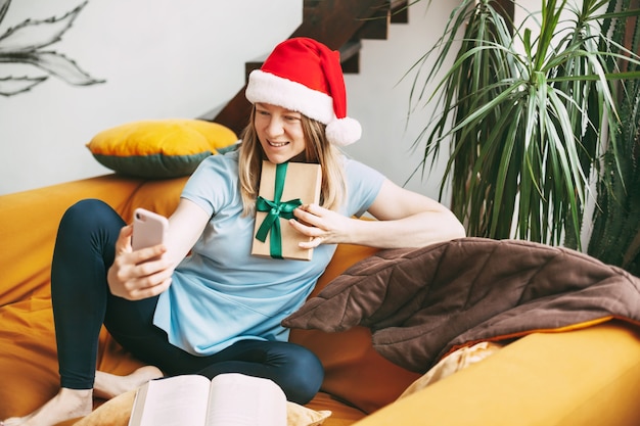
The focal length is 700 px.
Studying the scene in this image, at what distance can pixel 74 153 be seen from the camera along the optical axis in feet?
9.87

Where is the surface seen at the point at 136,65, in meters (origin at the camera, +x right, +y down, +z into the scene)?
(-0.79, -0.64, 3.02)

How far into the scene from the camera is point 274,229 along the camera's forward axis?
1.54 metres

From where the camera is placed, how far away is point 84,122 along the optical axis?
2994 mm

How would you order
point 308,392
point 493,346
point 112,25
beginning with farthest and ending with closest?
point 112,25
point 308,392
point 493,346

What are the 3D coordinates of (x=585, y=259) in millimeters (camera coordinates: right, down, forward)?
(455, 81, 1199)

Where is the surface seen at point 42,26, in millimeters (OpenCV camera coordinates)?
(-1136, -766, 2859)

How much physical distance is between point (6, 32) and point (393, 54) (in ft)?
5.14

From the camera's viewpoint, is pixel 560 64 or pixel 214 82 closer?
pixel 560 64

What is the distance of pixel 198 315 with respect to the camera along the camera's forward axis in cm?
158

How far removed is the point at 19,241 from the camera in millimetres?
2031

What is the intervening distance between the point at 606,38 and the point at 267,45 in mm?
1729

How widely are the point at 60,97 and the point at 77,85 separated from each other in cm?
8

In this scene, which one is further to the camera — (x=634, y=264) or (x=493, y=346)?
(x=634, y=264)

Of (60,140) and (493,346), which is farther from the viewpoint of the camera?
(60,140)

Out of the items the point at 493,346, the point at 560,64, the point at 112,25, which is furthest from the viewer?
the point at 112,25

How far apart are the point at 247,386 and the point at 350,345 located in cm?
43

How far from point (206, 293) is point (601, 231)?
1.13 metres

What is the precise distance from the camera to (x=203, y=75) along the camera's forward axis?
10.3 feet

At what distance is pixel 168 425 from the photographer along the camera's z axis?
106 centimetres

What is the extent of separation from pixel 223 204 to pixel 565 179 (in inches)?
30.6

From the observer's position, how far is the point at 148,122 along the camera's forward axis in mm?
2234

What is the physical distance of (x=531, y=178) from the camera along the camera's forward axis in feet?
5.38
